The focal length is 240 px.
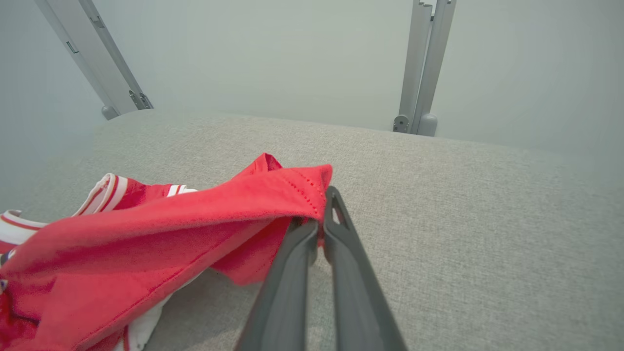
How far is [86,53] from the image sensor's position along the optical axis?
0.72 m

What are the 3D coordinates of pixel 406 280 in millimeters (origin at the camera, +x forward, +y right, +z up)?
(168, 67, -75)

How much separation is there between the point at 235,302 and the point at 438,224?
169 mm

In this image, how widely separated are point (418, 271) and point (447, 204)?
74 mm

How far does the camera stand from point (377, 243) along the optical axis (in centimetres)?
19.0

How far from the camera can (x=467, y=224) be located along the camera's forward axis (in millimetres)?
196

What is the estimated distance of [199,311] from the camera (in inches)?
6.55

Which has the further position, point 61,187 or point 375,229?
point 61,187

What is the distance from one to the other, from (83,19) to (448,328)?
1.11 m

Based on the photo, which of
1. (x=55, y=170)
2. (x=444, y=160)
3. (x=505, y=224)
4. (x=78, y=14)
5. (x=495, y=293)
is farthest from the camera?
(x=78, y=14)

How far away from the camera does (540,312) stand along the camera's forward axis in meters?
0.14

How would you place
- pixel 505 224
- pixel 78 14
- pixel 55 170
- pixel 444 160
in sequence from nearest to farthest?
pixel 505 224 < pixel 444 160 < pixel 55 170 < pixel 78 14

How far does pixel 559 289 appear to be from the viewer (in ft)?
0.50

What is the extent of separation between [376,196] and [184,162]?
237 mm

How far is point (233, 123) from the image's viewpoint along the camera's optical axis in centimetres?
36.4

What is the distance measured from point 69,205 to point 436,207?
40.4 cm

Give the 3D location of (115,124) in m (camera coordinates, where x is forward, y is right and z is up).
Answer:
(0.426, -0.356, 0.091)

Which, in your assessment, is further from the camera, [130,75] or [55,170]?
[130,75]

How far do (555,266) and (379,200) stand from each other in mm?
134

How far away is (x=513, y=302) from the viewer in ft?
0.49

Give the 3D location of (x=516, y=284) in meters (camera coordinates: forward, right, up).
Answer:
(0.158, 0.140, -0.075)

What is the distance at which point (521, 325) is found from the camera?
0.14 metres

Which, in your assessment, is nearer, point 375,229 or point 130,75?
point 375,229
